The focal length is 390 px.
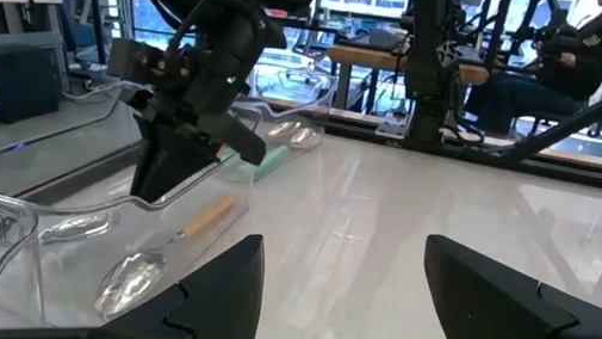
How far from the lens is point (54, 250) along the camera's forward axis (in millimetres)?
336

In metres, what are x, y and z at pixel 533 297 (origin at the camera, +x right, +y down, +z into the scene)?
(0.041, 0.023, 0.066)

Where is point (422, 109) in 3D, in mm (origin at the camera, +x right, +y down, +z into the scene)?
(204, -100, 645)

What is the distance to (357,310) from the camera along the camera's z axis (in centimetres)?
30.9

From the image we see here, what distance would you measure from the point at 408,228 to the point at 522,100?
200.7cm

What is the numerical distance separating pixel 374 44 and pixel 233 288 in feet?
7.04

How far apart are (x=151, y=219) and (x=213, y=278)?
1.078 feet

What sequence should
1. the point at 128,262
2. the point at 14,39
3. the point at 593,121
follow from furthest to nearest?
the point at 14,39 → the point at 593,121 → the point at 128,262

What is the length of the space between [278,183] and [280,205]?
0.189 ft

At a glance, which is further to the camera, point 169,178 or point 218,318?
point 169,178

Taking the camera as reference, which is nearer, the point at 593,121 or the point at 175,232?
the point at 175,232

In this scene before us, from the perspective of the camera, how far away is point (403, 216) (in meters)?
0.45

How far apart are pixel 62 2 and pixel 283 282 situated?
3.93 m

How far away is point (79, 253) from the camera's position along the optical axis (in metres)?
0.34

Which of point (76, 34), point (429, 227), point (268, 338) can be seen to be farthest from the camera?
point (76, 34)

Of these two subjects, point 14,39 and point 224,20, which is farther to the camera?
point 14,39

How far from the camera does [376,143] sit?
67.5 cm

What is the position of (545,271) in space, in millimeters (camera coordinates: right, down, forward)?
(247, 103, 378)

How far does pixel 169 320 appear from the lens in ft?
0.20

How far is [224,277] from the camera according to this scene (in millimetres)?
77

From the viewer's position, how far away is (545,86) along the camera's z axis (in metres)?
2.09

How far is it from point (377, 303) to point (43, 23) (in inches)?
148.96

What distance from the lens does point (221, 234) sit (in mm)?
390
